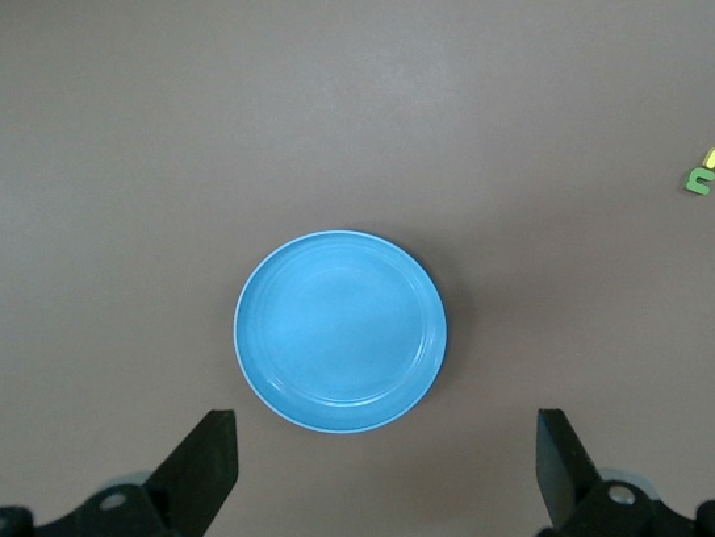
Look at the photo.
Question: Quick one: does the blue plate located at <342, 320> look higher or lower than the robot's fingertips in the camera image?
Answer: Higher.

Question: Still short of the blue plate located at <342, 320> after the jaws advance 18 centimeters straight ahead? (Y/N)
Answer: Y.

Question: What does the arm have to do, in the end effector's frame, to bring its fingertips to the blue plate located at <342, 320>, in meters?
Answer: left 0.066, down 0.056, forward 0.323

